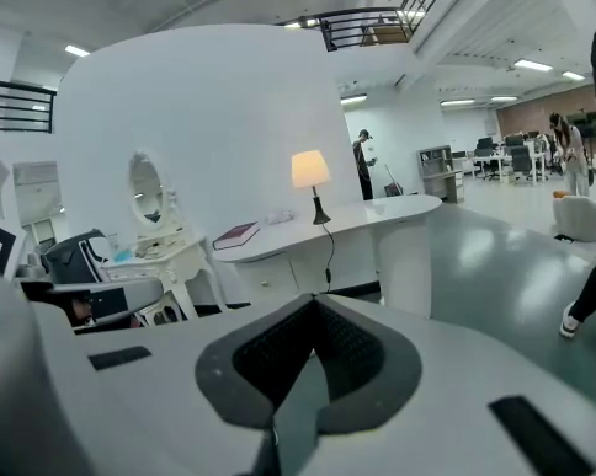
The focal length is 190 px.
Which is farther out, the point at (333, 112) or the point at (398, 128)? the point at (398, 128)
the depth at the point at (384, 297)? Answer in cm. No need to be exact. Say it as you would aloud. one hundred six centimetres
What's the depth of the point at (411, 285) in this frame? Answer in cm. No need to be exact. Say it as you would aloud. eighty-nine centimetres
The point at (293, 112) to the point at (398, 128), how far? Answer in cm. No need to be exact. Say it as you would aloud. three hundred thirty-four centimetres
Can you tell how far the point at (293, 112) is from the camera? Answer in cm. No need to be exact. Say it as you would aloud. one hundred eight centimetres
